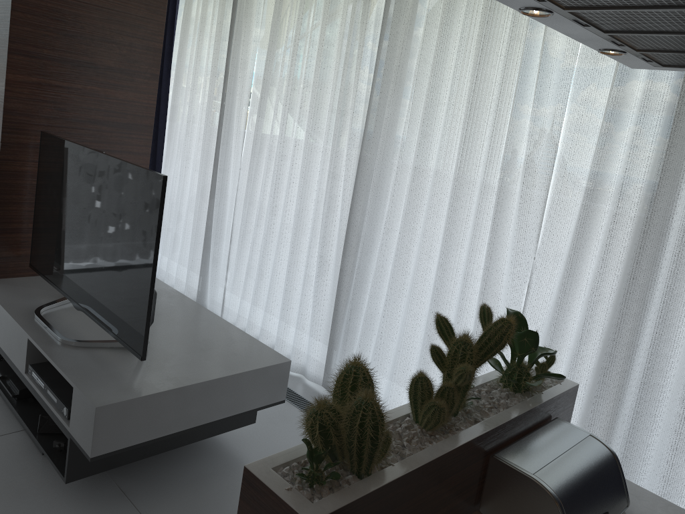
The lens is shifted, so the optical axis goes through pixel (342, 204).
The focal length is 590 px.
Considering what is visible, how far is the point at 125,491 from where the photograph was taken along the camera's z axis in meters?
2.36

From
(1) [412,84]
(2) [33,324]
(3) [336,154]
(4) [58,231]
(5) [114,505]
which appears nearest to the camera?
(5) [114,505]

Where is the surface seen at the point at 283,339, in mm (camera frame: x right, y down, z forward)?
(-372, 849, 3708)

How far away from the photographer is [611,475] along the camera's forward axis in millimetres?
1411

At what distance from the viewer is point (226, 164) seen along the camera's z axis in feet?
13.7

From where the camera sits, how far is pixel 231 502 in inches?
94.0

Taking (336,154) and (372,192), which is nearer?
(372,192)

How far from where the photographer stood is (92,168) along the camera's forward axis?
2.51 m

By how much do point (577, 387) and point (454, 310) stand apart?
119 centimetres

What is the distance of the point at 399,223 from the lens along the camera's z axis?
3097mm

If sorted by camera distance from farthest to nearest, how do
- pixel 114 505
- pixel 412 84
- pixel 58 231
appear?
pixel 412 84, pixel 58 231, pixel 114 505

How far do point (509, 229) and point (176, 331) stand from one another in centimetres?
159

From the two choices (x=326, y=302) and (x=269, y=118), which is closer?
(x=326, y=302)

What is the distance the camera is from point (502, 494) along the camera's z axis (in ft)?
4.30

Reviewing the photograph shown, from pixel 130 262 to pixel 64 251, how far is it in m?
0.65

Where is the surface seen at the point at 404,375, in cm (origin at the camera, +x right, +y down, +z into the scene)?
(32, 88, 303)

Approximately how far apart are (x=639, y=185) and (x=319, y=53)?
75.3 inches

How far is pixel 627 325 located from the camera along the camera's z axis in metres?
2.25

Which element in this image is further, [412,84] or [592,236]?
[412,84]

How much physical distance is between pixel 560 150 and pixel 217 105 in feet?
8.55

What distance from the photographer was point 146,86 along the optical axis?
3367 millimetres

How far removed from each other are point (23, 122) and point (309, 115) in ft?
4.95

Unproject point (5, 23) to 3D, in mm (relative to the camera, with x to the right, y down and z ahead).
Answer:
(-1633, -875, 2865)
